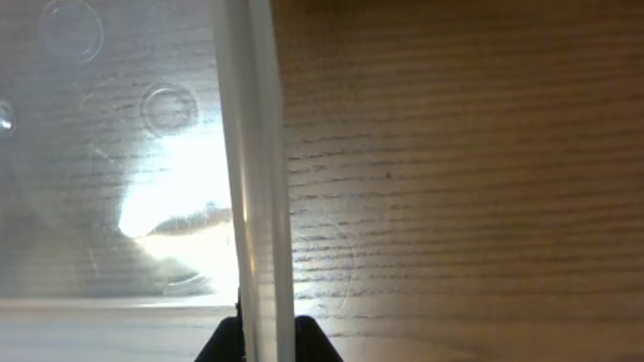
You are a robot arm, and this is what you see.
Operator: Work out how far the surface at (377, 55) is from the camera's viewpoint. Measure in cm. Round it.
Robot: The camera is 15cm from the surface at (377, 55).
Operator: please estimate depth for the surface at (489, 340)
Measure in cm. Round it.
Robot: Close to 20cm.
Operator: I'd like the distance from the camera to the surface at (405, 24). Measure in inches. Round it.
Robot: It's roughly 6in from the lens.
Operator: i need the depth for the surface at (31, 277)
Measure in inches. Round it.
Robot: The surface at (31, 277) sits about 7in away.
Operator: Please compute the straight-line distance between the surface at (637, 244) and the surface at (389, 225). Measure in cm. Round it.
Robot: My estimate is 9cm.
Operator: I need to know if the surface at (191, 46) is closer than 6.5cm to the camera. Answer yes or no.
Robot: No
